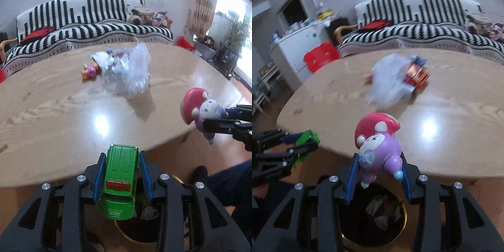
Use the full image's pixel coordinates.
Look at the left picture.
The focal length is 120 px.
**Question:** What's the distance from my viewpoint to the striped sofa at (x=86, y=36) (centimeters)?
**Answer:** Roughly 67.4 centimeters.

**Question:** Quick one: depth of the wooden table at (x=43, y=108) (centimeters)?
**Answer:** Roughly 22.2 centimeters.

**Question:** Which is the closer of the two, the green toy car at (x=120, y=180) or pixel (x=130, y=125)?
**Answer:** The green toy car at (x=120, y=180).

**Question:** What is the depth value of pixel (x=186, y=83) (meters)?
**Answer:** Roughly 0.322 meters.

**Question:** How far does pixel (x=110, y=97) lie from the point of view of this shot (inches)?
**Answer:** Roughly 9.9 inches.

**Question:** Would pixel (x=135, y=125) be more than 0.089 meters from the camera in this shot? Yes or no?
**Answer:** Yes.

